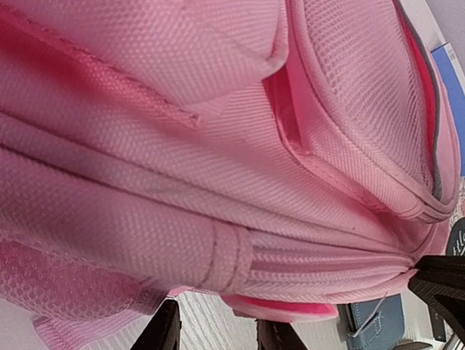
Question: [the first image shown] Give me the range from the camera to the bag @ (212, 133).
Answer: 7.2 centimetres.

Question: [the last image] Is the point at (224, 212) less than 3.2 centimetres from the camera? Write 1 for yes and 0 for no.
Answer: 0

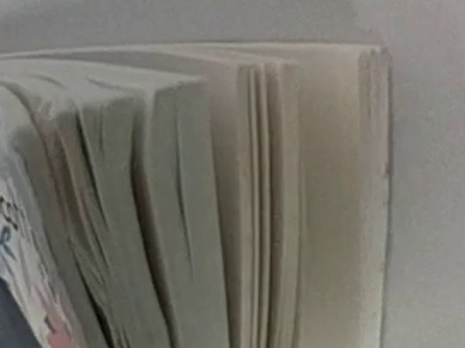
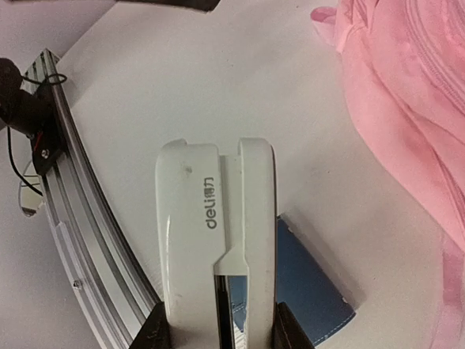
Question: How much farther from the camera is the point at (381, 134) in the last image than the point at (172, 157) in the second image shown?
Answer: 11.6 centimetres.

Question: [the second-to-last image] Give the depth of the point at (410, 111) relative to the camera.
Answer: 8.1 centimetres.

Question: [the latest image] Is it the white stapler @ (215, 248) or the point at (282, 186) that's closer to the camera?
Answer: The white stapler @ (215, 248).

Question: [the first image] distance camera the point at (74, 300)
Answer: 7.9 centimetres.

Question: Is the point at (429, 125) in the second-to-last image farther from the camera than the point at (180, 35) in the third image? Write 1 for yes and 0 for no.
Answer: 0

